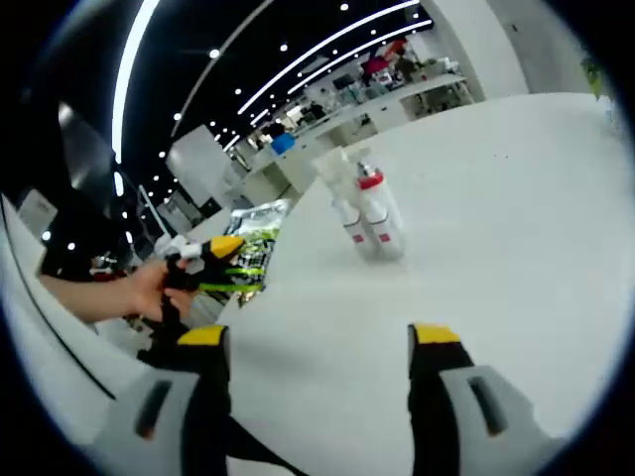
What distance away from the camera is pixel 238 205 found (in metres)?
4.343

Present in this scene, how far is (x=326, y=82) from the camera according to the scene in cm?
476.5

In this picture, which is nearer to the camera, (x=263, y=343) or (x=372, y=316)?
(x=372, y=316)

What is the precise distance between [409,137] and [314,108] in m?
5.420

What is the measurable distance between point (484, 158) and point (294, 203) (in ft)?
10.082

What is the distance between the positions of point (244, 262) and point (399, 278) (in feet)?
0.730

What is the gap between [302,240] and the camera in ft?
1.814

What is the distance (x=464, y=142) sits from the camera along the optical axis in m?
0.446

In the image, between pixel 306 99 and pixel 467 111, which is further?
pixel 306 99

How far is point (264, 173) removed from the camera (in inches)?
150.03

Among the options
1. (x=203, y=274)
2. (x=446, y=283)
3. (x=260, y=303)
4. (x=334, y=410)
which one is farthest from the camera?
(x=260, y=303)

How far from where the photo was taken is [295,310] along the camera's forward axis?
36.5 centimetres

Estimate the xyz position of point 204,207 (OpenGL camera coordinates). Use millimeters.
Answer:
(-2617, 643, -4255)

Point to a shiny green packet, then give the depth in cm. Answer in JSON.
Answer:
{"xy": [248, 268], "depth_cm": 25.2}

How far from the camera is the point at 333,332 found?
0.936ft

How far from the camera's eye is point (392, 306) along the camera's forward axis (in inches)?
10.35

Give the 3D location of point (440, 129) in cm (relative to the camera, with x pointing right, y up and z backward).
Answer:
(45.2, 39.6, -60.4)

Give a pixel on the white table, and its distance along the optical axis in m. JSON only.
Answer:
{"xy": [496, 248], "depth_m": 0.213}

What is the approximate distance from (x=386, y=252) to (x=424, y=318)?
0.127m
